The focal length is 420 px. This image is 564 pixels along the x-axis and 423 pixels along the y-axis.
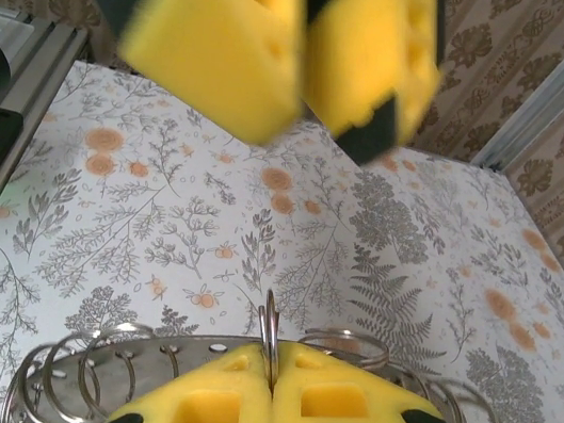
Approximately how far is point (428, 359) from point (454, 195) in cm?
30.1

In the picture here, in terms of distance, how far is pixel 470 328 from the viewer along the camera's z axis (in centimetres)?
46.1

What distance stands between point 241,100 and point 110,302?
11.69 inches

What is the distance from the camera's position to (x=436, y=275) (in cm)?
49.9

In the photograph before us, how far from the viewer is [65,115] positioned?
1.488 ft

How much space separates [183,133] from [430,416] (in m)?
0.482

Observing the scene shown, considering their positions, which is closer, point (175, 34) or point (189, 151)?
point (175, 34)

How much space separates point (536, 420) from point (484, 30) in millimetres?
521

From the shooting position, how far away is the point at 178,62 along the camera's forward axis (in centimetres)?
8.5

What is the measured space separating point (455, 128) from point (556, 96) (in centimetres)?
15.7

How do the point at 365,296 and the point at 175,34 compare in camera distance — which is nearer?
the point at 175,34

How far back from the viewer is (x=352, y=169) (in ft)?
1.908

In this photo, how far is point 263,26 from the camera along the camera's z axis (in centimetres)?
7.9

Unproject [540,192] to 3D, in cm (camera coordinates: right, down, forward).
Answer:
(43.5, -3.2, 71.3)

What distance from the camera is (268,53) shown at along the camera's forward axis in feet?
0.264

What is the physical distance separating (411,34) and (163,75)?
0.239 ft

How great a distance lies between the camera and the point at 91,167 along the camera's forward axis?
418 millimetres

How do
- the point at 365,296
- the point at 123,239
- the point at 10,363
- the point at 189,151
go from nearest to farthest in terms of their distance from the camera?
1. the point at 10,363
2. the point at 123,239
3. the point at 365,296
4. the point at 189,151

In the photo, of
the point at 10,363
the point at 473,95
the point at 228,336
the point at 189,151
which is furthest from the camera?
the point at 473,95

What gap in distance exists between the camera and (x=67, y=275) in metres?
0.336

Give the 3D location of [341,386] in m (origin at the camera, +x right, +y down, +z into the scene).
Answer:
(0.010, 0.030, 0.071)

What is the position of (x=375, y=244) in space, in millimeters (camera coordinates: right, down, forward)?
(110, 39, 497)
